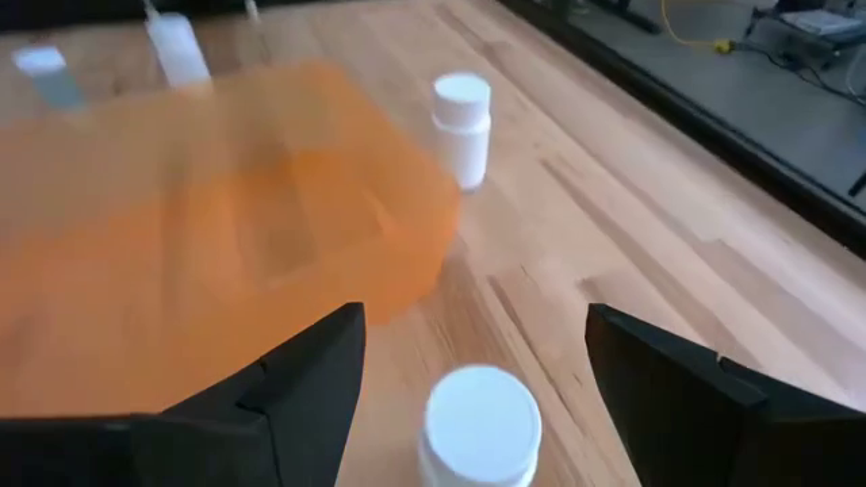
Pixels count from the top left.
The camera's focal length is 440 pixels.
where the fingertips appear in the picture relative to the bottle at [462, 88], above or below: below
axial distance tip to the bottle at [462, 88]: 192 mm
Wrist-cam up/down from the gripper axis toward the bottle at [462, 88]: up
